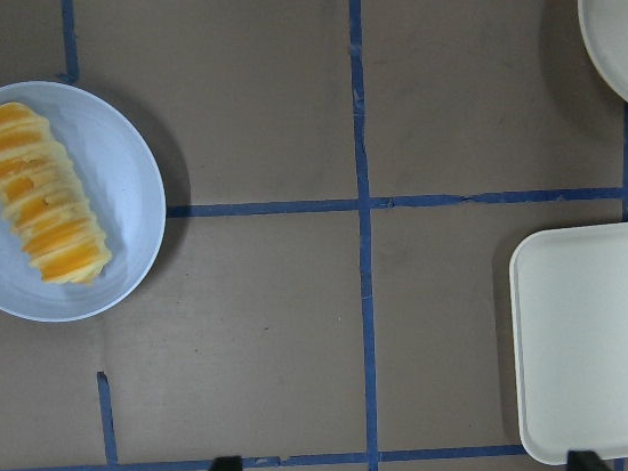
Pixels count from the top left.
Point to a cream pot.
I can't see the cream pot here.
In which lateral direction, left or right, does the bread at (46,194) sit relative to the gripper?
Left
